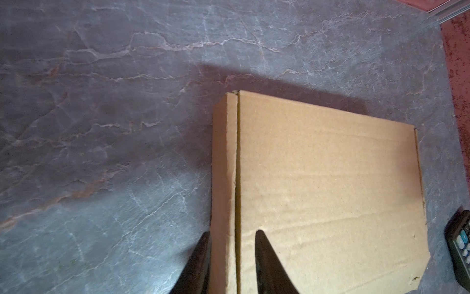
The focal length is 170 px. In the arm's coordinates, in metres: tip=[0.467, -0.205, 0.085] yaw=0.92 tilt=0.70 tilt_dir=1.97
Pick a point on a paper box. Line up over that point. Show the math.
Paper box: at (330, 190)
Spot straight below the gripper: (219, 224)
Error right in the picture ≈ 0.109 m
Error up in the picture ≈ 0.017 m
Picture right, in the arm's axes = (cos(yaw), sin(yaw)) = (cos(0.92), sin(0.92)) = (0.606, 0.796)
Picture up, in the arm's axes = (-sin(yaw), cos(yaw)) = (-0.796, 0.606)
Move = error right × picture right + error up × picture up = 0.109 × (0.606, 0.796) + 0.017 × (-0.796, 0.606) = (0.053, 0.097) m
New position = tip + move = (0.467, -0.205) + (0.053, 0.097) = (0.520, -0.108) m
Length of the move = √(0.053² + 0.097²) = 0.111 m
Lined up before the move (within 0.02 m)? 0.111 ≥ 0.02, so no
